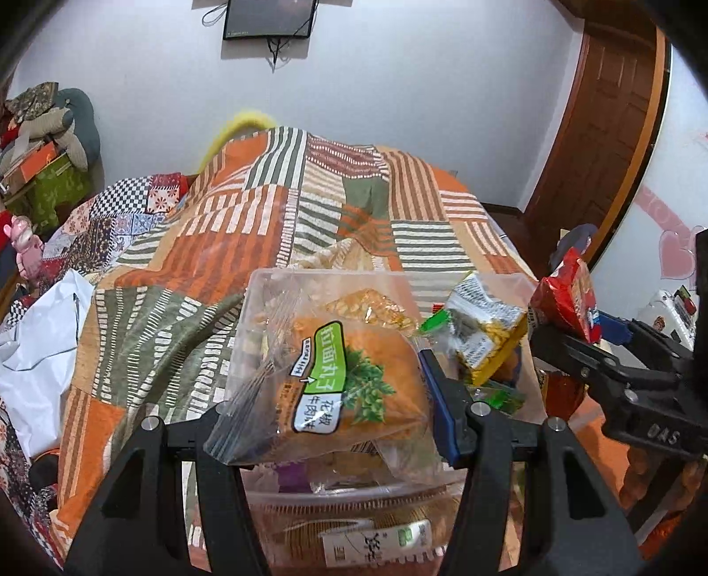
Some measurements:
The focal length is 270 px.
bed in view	YES
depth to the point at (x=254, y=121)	110.5 cm
